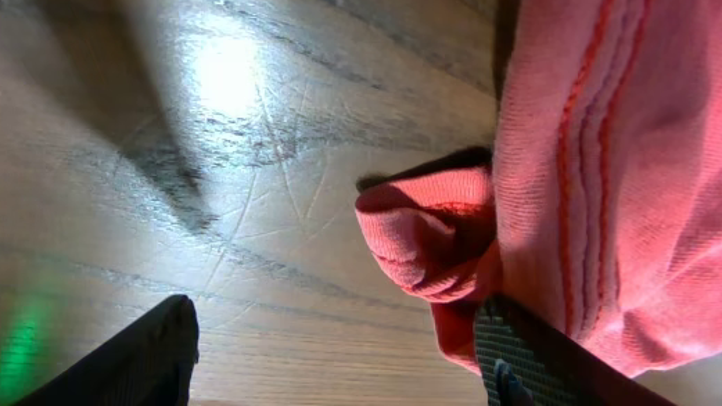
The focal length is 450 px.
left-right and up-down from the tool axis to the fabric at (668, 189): right: 7 cm, up: 3 cm
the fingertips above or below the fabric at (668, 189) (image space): below
